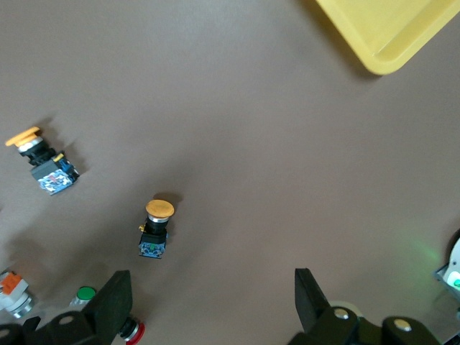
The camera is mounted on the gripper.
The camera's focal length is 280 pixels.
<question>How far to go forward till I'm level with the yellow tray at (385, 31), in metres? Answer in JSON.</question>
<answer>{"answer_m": 0.220}</answer>
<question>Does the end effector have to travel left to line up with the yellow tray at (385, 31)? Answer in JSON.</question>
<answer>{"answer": false}</answer>
